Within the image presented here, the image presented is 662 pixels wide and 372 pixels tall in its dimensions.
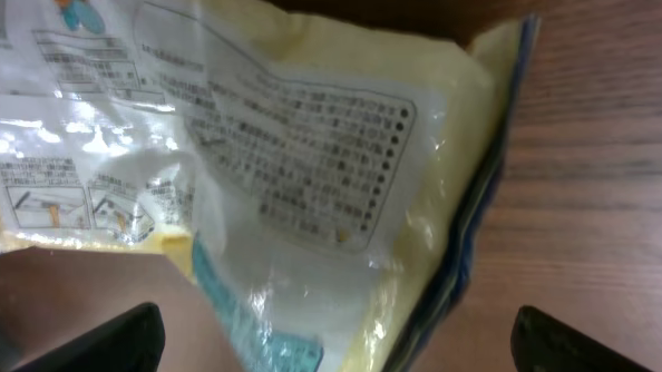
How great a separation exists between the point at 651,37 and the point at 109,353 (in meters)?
0.138

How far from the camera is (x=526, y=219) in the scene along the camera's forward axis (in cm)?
11.6

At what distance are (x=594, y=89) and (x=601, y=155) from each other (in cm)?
1.9

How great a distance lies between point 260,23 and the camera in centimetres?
10.1

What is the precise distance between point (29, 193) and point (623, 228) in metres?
0.211

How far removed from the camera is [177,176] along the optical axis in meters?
0.125

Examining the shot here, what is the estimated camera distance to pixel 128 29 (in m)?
0.109

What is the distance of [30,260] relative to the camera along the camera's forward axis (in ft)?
1.035

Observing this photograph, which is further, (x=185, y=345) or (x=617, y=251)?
(x=185, y=345)

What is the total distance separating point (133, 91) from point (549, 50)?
0.403 feet

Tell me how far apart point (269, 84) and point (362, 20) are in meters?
0.035

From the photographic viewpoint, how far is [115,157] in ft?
0.428

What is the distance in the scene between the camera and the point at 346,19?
0.108m

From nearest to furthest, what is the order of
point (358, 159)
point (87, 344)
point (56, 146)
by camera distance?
1. point (87, 344)
2. point (358, 159)
3. point (56, 146)

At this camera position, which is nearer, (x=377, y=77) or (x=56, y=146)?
(x=377, y=77)

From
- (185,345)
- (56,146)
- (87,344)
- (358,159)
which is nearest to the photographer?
(87,344)

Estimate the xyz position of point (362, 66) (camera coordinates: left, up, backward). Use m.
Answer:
(-0.008, 0.030, -0.091)

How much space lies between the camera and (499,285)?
132 mm

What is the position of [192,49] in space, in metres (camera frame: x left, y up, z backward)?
(0.040, 0.039, -0.104)

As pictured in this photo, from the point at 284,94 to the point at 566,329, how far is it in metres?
0.087

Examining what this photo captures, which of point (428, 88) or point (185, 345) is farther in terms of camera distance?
point (185, 345)

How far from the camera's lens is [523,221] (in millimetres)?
117

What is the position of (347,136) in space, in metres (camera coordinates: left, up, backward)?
(-0.004, 0.013, -0.092)
